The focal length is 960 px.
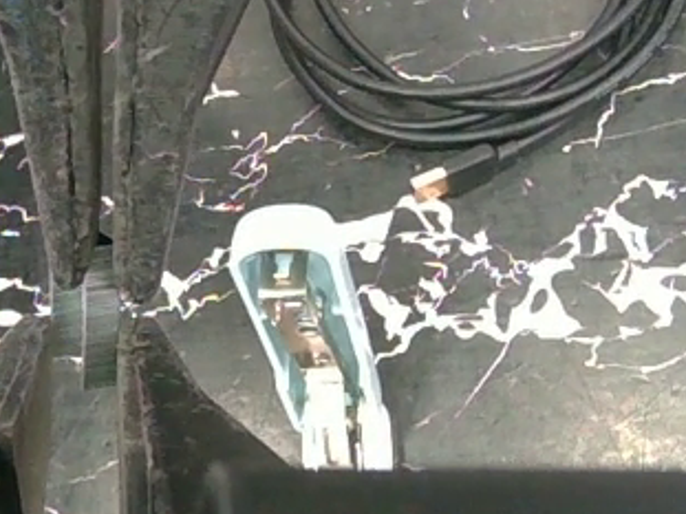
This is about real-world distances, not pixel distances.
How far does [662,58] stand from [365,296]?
0.133 m

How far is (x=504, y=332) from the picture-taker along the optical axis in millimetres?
349

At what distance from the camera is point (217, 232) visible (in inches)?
14.76

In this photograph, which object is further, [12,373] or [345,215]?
[345,215]

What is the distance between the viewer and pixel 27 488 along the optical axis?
115mm

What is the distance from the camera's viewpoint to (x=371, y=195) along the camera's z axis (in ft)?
1.211

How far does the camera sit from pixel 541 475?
0.123 feet

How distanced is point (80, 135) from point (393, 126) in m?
0.265

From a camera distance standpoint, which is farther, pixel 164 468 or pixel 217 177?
pixel 217 177

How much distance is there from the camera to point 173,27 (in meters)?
0.098

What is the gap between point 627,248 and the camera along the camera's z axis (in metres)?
0.350

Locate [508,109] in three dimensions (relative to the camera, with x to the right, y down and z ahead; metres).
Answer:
(0.056, -0.053, 0.358)

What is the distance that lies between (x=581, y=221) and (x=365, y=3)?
0.391ft

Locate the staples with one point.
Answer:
[89, 329]

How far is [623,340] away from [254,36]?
0.181m

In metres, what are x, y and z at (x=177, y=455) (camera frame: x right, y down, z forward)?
(-0.015, 0.018, 0.088)

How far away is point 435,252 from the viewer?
0.360 m
